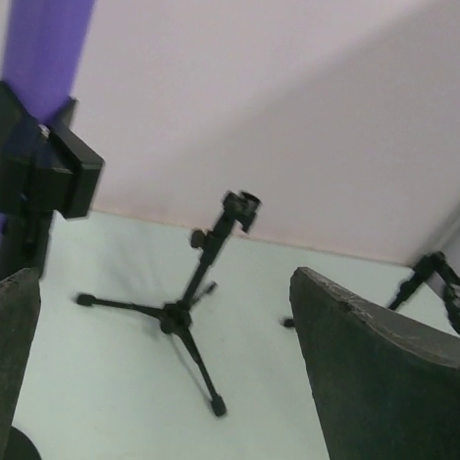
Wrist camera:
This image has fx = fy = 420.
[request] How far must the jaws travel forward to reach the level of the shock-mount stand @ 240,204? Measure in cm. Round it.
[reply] ~22 cm
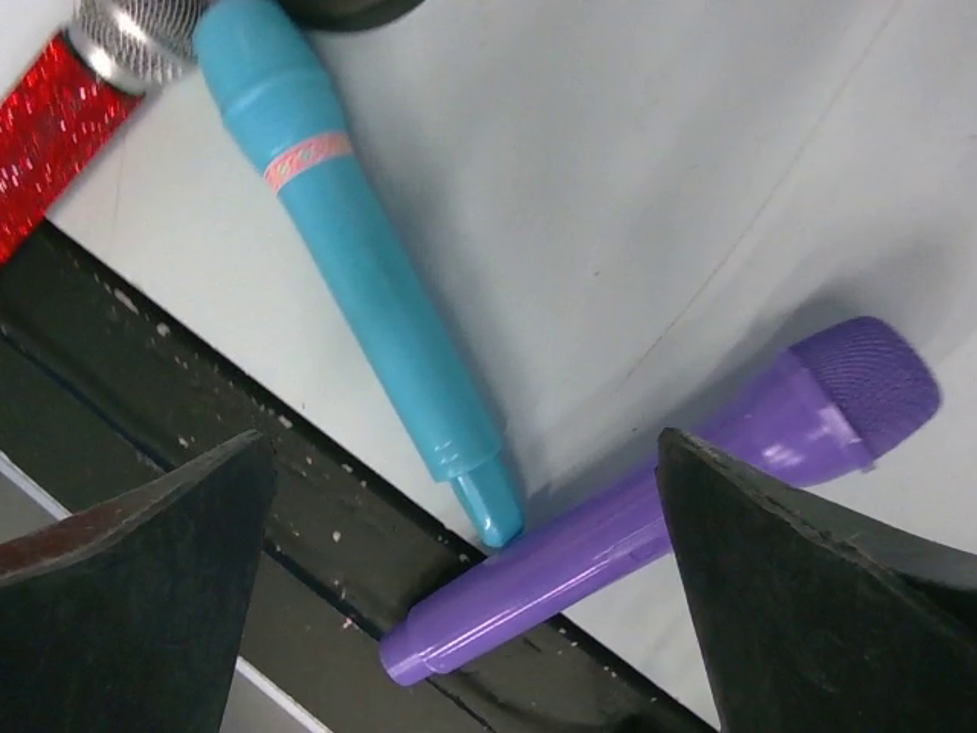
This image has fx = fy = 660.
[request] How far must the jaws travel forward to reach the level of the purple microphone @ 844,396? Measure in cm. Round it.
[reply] ~4 cm
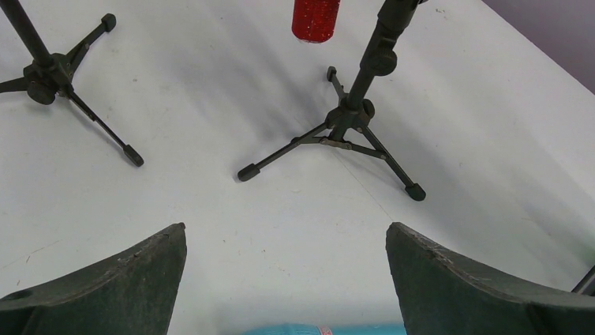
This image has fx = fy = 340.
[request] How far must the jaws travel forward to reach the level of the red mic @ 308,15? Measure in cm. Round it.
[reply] ~22 cm
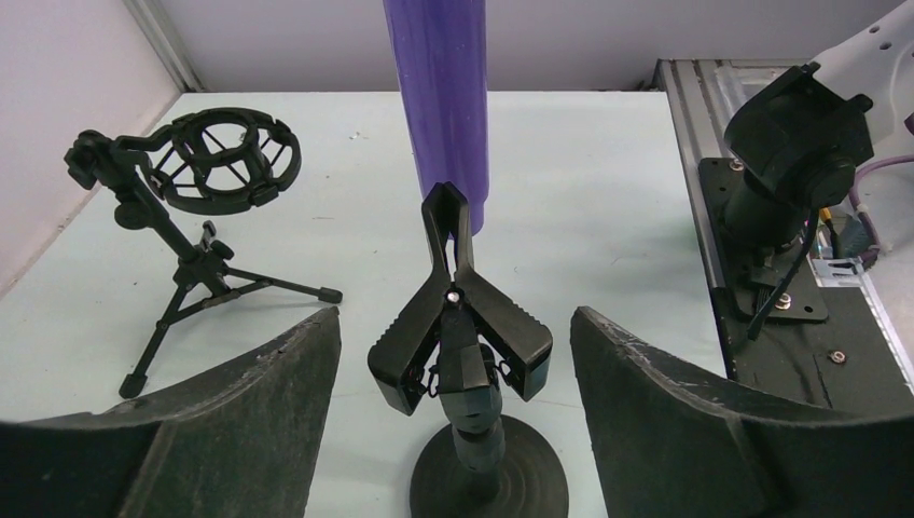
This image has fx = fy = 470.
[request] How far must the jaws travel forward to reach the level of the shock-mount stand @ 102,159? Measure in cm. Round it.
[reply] ~16 cm
